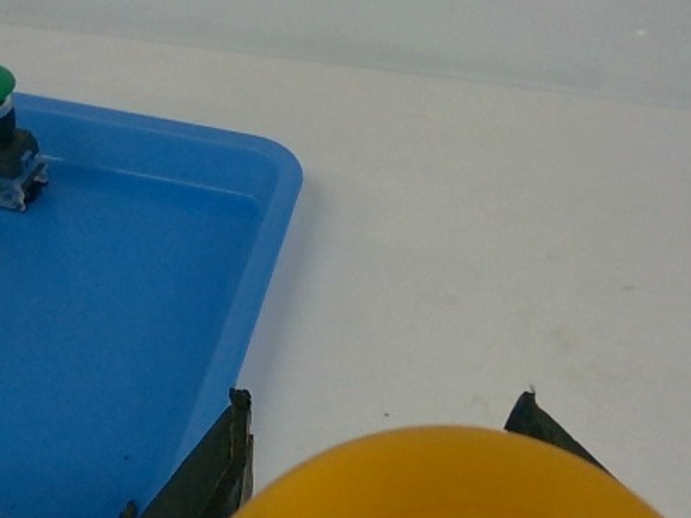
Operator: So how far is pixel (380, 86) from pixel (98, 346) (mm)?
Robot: 300 millimeters
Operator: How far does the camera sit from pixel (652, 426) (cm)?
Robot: 33.2 centimeters
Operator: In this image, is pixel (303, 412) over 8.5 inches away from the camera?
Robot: Yep
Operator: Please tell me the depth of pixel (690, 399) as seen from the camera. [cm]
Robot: 34.6 centimeters
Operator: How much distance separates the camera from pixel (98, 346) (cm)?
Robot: 32.5 centimeters
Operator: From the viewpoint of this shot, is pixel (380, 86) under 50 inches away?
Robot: Yep
